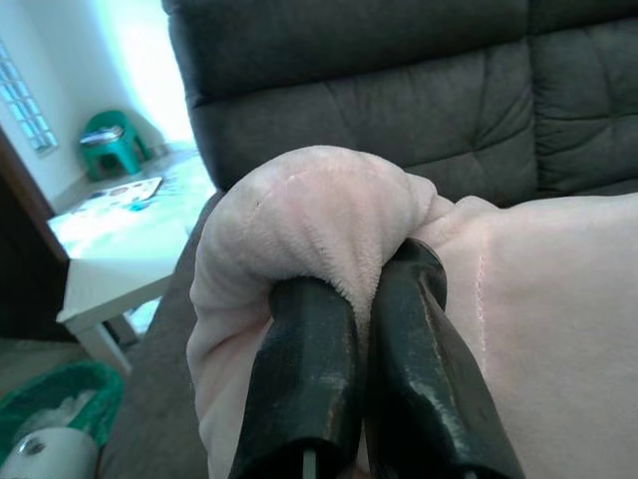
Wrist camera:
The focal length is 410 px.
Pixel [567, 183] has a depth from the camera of 0.867m.
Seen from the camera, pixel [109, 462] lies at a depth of 0.352m.
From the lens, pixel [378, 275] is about 0.073m away.
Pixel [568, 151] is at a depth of 0.855m.
